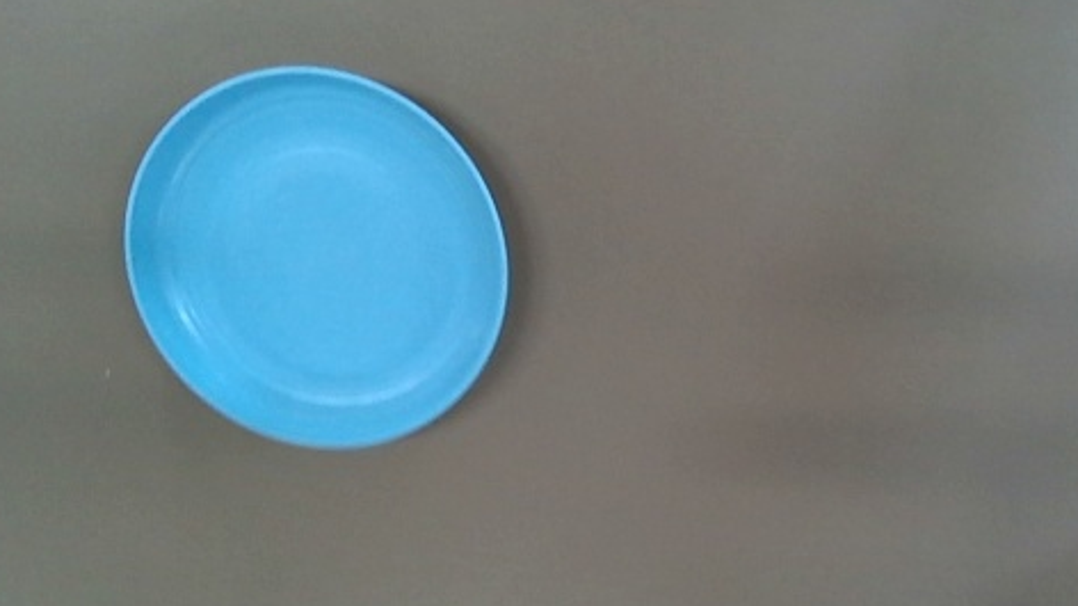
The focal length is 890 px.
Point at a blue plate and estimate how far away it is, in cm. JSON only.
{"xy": [314, 238], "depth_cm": 47.1}
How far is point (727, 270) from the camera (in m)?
0.474
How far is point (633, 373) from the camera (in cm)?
49.3
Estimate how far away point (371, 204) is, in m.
0.465
